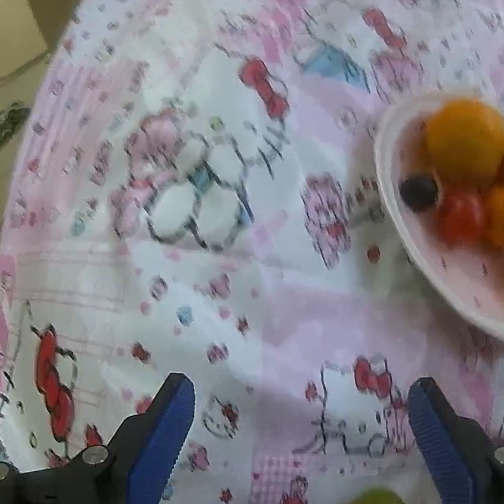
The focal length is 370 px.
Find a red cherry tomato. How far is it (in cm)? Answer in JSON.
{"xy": [461, 217], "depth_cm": 20.5}
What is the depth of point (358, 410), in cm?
17.6
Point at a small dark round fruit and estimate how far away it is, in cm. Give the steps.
Pixel: (418, 190)
Opposite edges: (412, 174), (427, 210)
Apparent size = √((427 - 412)² + (210 - 174)²) = 39 px
Real size ≈ 2.4 cm
Depth = focal length · real size / apparent size = 370 · 2.4 / 39 = 22.8 cm
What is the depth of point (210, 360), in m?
0.161
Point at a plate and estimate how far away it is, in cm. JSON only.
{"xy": [471, 277], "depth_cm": 21.8}
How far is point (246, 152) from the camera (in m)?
0.184
